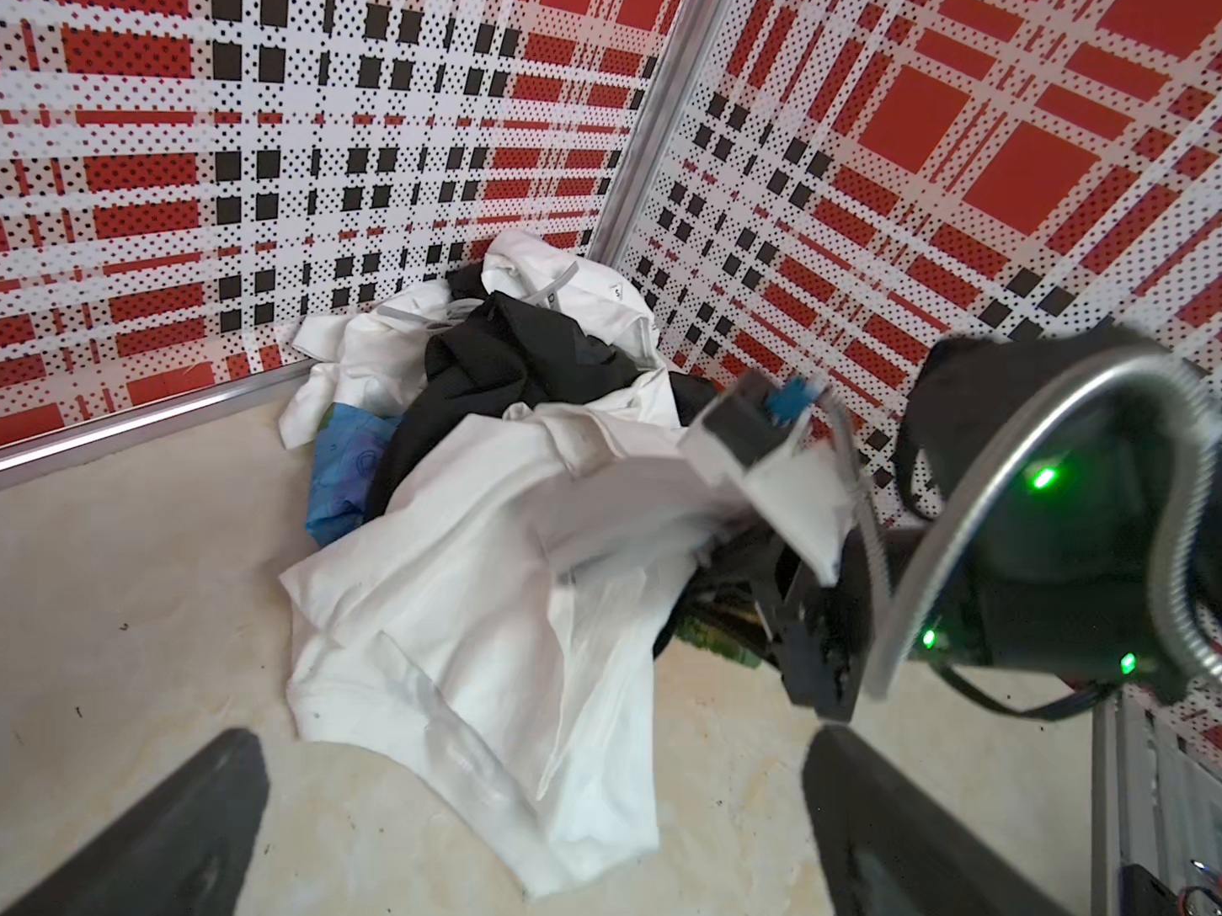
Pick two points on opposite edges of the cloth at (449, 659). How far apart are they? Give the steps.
Real size ≈ 22.9 cm
Edges: (291, 677), (654, 636)
Size in pixels = sqrt((654 - 291)^2 + (677 - 636)^2) = 365 px
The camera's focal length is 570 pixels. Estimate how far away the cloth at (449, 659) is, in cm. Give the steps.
Depth = focal length * real size / size in pixels = 570 * 22.9 / 365 = 35.8 cm
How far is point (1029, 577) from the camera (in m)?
0.191
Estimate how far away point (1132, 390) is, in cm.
16.0
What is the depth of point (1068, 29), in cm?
47.6
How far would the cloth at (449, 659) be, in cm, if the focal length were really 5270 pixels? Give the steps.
Depth = focal length * real size / size in pixels = 5270 * 22.9 / 365 = 330.6 cm
